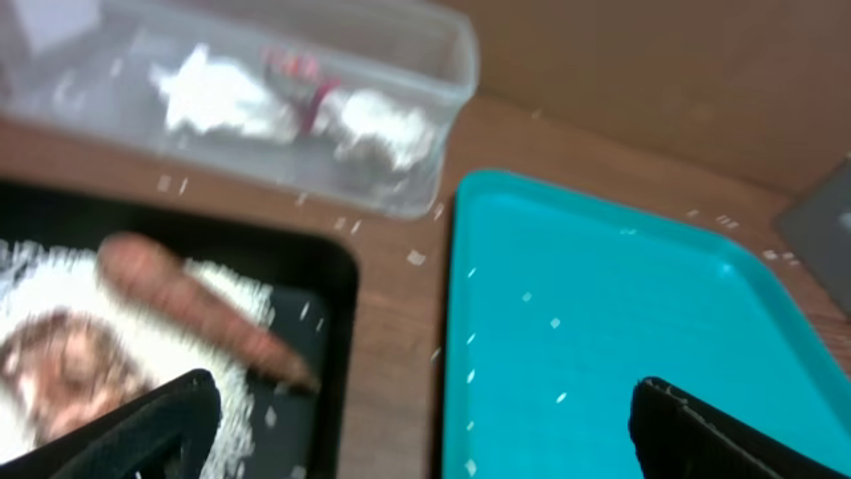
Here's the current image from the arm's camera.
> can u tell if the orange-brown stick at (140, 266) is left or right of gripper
Should be left.
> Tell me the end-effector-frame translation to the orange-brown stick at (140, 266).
Move 13.4 cm left, 2.7 cm down and 10.4 cm forward.
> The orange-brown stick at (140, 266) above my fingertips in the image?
Yes.
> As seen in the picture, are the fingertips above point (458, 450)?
Yes.
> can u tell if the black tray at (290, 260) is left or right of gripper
Should be left.
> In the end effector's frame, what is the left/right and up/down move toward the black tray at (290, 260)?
To center the black tray at (290, 260) on the tool axis, the gripper moves 7.4 cm left and 4.2 cm down.
